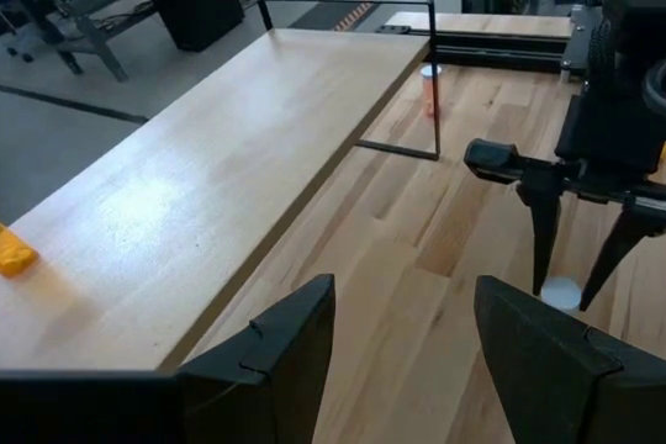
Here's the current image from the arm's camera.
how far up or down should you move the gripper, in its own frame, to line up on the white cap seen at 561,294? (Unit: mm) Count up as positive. -116
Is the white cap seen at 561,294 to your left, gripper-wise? Nope
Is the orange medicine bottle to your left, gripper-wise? Yep
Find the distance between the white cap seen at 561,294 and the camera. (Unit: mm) 341
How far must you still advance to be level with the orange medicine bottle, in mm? 132
